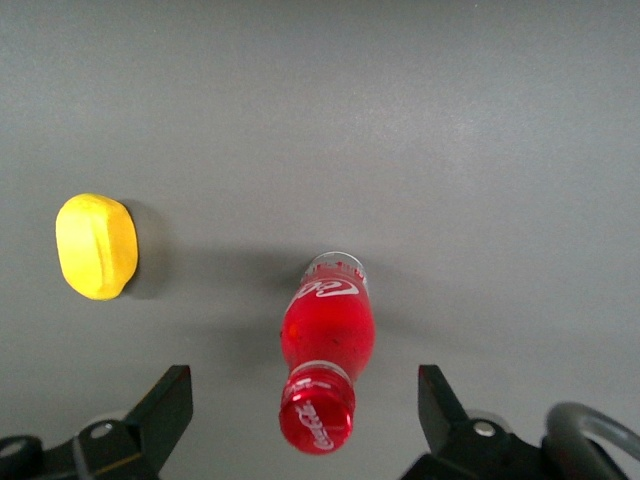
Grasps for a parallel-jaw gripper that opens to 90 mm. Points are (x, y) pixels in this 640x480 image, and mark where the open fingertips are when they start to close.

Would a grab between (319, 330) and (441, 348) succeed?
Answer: No

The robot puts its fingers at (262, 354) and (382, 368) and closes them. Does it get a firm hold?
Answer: Yes

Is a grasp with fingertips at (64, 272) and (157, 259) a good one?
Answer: Yes

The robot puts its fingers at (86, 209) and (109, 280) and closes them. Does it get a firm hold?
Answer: No

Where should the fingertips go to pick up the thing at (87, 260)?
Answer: [[93, 186], [119, 299]]

